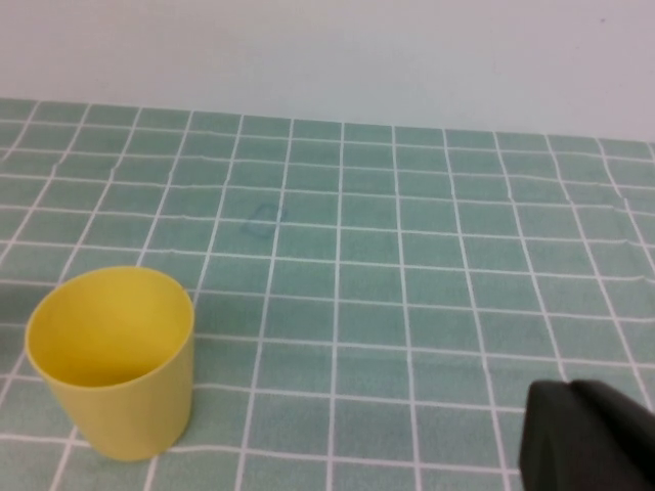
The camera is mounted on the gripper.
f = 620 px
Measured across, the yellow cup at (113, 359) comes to 7.5 centimeters.
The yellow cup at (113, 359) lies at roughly 35.4 centimeters from the camera.
